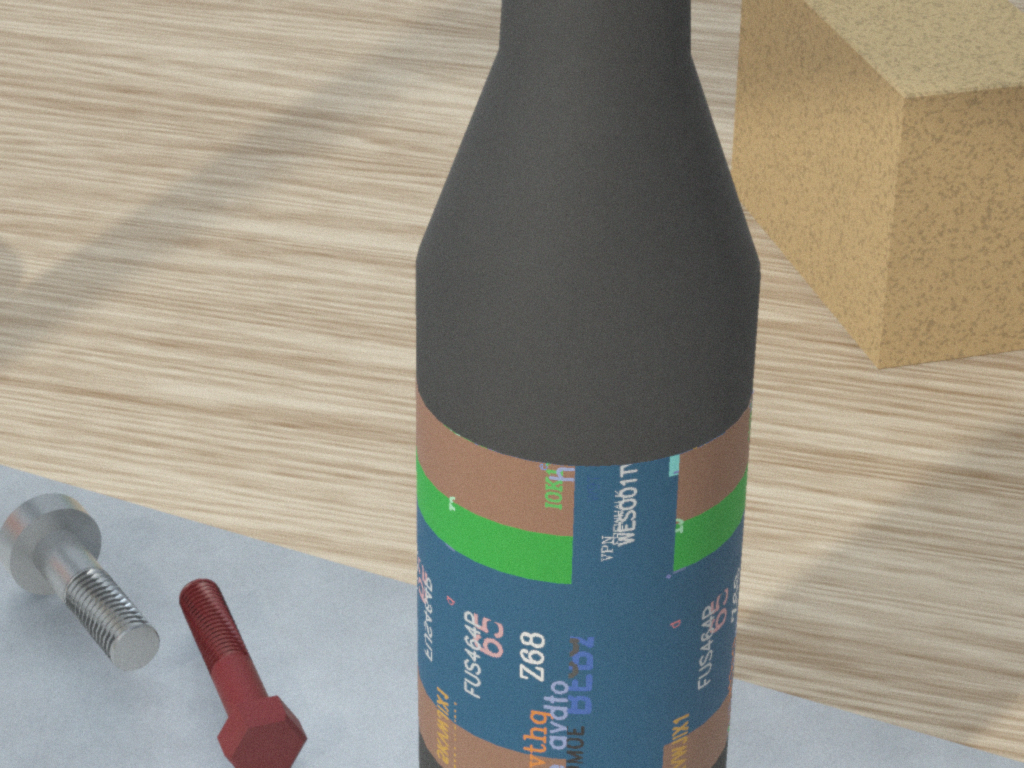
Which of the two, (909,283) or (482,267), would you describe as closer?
(482,267)

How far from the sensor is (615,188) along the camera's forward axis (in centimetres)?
40.9

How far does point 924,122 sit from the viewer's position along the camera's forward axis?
0.669 meters

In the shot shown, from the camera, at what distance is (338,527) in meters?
0.634

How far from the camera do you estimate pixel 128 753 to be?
1.771 feet

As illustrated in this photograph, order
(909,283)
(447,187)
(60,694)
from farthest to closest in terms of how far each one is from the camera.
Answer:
1. (909,283)
2. (60,694)
3. (447,187)

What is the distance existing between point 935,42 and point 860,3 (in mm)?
33

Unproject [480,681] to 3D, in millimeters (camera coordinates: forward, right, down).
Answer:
(455, -6, 54)

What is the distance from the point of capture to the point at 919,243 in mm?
688

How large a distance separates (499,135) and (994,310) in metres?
0.323

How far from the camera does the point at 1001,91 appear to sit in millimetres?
671

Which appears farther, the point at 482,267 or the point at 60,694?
the point at 60,694

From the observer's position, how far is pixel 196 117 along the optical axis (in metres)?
0.848

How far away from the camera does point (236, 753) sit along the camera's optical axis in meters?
0.526

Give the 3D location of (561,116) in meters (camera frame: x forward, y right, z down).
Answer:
(0.408, 0.008, -0.043)

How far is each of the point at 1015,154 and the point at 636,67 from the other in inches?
11.83

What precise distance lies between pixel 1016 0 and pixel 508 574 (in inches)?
22.55

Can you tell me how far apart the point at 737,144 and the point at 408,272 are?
0.381 ft

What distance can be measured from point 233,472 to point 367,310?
0.094 metres

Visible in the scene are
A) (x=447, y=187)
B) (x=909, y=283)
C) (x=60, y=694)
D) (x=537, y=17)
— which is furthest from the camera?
(x=909, y=283)

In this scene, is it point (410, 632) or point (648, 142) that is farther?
point (410, 632)

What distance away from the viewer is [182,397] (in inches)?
27.09

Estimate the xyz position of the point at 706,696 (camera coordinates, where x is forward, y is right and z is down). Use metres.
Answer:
(0.463, 0.036, 0.057)
